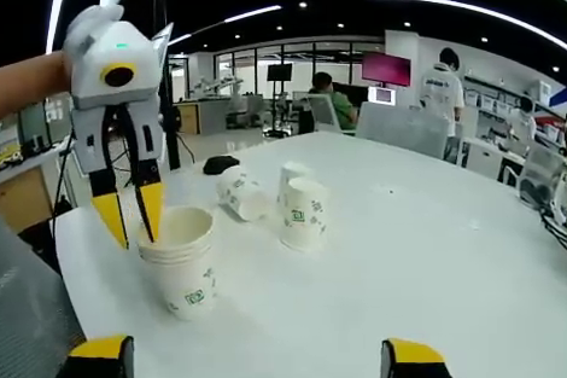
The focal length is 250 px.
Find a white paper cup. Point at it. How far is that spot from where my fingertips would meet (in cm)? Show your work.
Where the fingertips would meet: pixel (277, 322), depth ≈ 12.8 cm
White paper cup: pixel (180, 259), depth ≈ 19.5 cm
Ahead = object depth - fingertip depth = 19.5 - 12.8 = 6.7 cm
Right of the fingertips ≈ -7.2 cm
Down from the fingertips ≈ -2.3 cm
Straight-line distance = √(ahead² + right² + down²) = √(6.7² + (-7.2)² + (-2.3)²) = 10.1 cm
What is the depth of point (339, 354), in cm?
20.2
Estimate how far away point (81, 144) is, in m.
0.171
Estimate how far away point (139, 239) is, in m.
0.198
